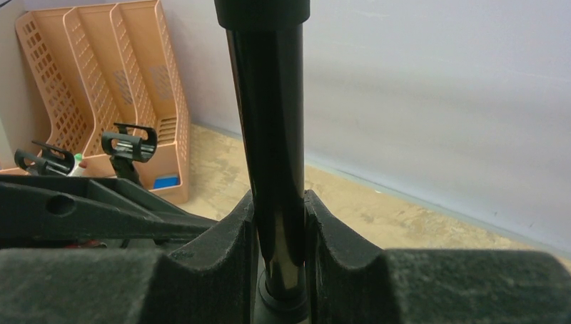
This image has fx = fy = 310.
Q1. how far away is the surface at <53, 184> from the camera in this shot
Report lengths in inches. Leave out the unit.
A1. 5.6

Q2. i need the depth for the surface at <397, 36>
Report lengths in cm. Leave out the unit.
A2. 44.1

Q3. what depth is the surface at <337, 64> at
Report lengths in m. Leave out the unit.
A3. 0.516

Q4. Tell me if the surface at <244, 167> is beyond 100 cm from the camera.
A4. no

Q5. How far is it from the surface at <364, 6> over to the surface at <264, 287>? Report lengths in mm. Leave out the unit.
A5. 431

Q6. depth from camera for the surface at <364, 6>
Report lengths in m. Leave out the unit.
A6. 0.445

